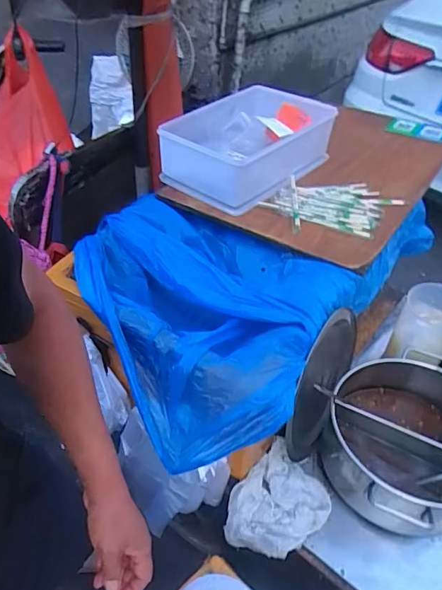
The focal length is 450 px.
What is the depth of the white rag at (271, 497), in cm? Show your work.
Edge pixels: (310, 463), (236, 548)
True span ≈ 21.9 cm
Apparent span = √((310 − 236)² + (548 − 463)²) = 113 px
Distance from the camera = focal length × true span ÷ apparent span = 450 × 21.9 ÷ 113 = 87.2 cm
